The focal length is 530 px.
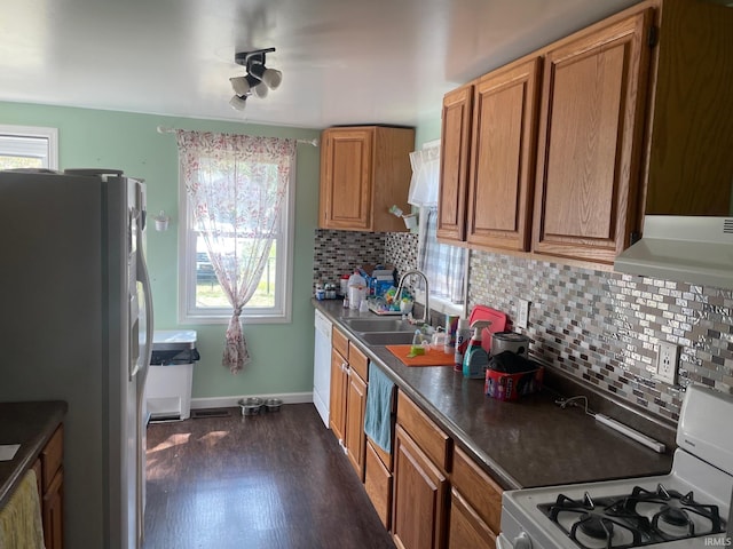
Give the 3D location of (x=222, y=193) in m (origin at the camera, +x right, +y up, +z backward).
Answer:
(-1.08, 0.61, -3.98)

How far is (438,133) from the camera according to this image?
3.41 m

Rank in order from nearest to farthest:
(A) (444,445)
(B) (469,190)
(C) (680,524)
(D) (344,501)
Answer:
(C) (680,524)
(A) (444,445)
(B) (469,190)
(D) (344,501)

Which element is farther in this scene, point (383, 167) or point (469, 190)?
point (383, 167)

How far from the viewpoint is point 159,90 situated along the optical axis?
3.10 metres

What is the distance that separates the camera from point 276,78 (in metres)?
2.28

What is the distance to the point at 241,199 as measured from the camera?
13.2 feet

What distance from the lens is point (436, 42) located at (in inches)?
79.9

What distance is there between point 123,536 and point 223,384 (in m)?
2.20

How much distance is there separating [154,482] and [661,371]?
2691 millimetres

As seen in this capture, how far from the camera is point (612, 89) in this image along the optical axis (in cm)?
154

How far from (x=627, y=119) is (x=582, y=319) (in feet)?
2.68

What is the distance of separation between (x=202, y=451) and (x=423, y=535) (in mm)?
1920

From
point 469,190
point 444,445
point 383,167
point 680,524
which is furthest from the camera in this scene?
point 383,167

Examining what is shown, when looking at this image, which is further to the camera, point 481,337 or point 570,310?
point 481,337

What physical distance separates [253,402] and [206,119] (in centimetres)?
220

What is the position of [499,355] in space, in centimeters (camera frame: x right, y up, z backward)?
(53, -32, -210)

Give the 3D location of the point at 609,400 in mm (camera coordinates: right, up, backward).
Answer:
(851, -443, -1854)

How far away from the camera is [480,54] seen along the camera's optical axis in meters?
2.13

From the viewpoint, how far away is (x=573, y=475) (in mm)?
1452

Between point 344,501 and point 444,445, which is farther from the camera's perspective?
point 344,501

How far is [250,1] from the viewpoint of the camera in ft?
5.61

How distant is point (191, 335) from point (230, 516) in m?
1.53
